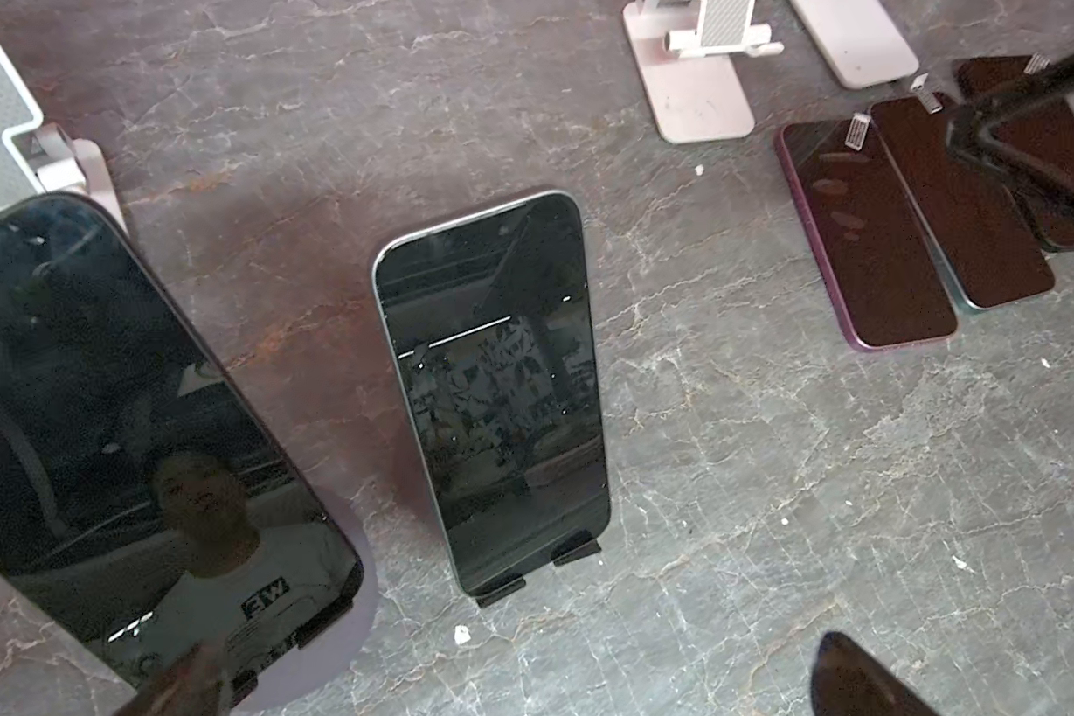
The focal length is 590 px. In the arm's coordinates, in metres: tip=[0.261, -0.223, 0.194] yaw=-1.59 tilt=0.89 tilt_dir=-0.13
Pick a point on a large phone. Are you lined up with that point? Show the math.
Large phone: at (51, 430)
Where the gripper would land if it went straight down: (464, 627)
Error right in the image ≈ -0.112 m
Error up in the image ≈ 0.047 m
Image right, in the arm's axes = (cos(yaw), sin(yaw)) = (cos(-1.59), sin(-1.59)) = (-0.019, -1.000)
Image up, in the arm's axes = (-sin(yaw), cos(yaw)) = (1.000, -0.019)
Move = error right * image right + error up * image up = -0.112 * (-0.019, -1.000) + 0.047 * (1.000, -0.019) = (0.049, 0.111) m
Goal = tip + move = (0.261, -0.223) + (0.049, 0.111) = (0.310, -0.112) m
Distance to move = sqrt(0.049^2 + 0.111^2) = 0.121 m
Lined up (within 0.02 m)? 0.121 >= 0.02, so no
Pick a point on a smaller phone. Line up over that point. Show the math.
Smaller phone: at (495, 393)
Where the gripper would land if it went straight down: (464, 627)
Error right in the image ≈ 0.004 m
Error up in the image ≈ 0.071 m
Image right, in the arm's axes = (cos(yaw), sin(yaw)) = (cos(-1.59), sin(-1.59)) = (-0.019, -1.000)
Image up, in the arm's axes = (-sin(yaw), cos(yaw)) = (1.000, -0.019)
Move = error right * image right + error up * image up = 0.004 * (-0.019, -1.000) + 0.071 * (1.000, -0.019) = (0.071, -0.005) m
Goal = tip + move = (0.261, -0.223) + (0.071, -0.005) = (0.332, -0.228) m
Distance to move = sqrt(0.071^2 + (-0.005)^2) = 0.071 m
Lined up already (within 0.02 m)? 0.071 >= 0.02, so no
